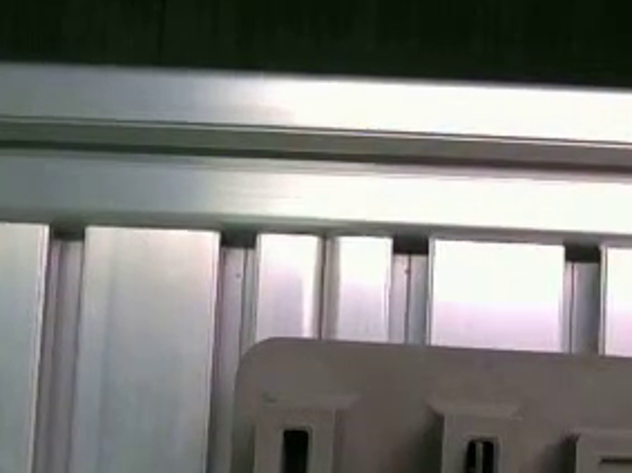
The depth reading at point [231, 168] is twenty-one centimetres.
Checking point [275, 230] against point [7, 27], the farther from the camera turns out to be point [7, 27].
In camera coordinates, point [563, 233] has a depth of twenty centimetres.
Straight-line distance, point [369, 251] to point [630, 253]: six centimetres.
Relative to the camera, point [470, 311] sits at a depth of twenty centimetres.
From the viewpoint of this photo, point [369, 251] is twenty centimetres away.
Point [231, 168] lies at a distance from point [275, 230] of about two centimetres.
